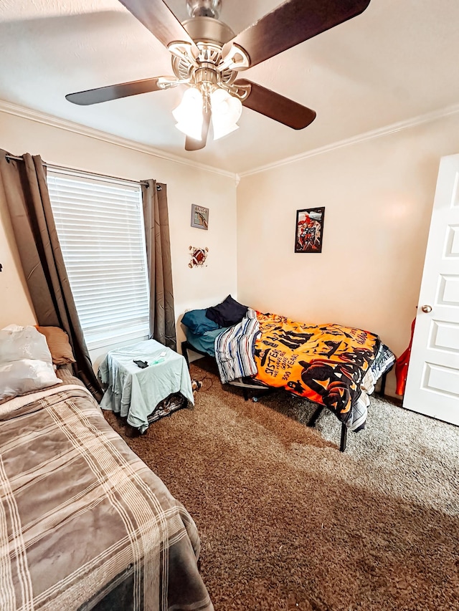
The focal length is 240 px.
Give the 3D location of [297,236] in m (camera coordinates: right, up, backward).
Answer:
(0.80, 0.81, -2.84)

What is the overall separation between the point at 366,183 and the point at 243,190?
1.53 m

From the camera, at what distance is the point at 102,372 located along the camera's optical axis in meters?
2.30

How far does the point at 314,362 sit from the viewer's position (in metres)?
1.93

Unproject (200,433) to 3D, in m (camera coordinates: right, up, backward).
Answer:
(-0.23, -1.03, -1.96)

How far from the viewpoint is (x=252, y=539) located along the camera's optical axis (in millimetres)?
1242

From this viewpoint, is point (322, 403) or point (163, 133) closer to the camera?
point (322, 403)

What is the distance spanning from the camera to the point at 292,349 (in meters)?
2.19

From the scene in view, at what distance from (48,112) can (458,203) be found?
124 inches

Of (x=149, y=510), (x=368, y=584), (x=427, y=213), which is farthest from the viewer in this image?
(x=427, y=213)

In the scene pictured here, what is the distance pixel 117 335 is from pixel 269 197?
2.40 m

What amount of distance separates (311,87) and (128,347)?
252 cm

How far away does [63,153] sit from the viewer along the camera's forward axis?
2.02 m

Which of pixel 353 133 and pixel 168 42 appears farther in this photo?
pixel 353 133

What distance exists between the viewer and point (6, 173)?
5.67ft

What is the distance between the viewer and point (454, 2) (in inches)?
40.9

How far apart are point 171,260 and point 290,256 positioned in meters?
1.42

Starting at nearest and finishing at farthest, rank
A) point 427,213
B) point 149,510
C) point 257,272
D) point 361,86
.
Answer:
point 149,510
point 361,86
point 427,213
point 257,272

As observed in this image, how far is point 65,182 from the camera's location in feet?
6.81

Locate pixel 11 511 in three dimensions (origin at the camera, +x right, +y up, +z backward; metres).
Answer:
(-0.74, -0.70, -0.82)

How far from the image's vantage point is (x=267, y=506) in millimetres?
1398

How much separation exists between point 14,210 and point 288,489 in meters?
2.66

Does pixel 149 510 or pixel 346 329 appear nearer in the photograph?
pixel 149 510
